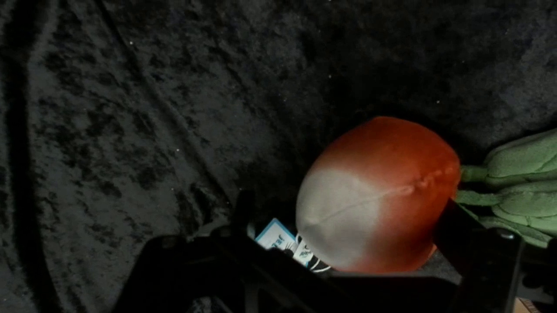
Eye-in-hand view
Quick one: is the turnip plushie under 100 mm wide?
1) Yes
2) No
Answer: 1)
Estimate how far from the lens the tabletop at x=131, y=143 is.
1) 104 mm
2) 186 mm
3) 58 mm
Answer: 2)
